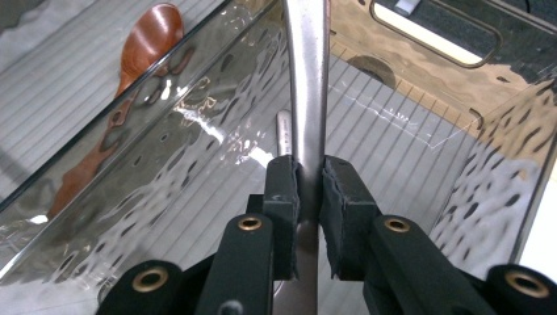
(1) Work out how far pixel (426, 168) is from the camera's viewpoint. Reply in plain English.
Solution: 199 millimeters, roughly.
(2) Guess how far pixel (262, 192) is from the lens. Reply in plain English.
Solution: Depth: 188 millimeters.
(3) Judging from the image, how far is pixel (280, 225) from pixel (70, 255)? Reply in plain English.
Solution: Estimated: 117 millimeters.
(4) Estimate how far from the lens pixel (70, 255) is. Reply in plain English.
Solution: About 131 millimeters from the camera.
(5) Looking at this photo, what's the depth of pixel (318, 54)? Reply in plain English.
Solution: Its depth is about 80 millimeters.
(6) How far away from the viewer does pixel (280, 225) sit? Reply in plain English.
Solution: The camera is 72 millimeters from pixel (280, 225).
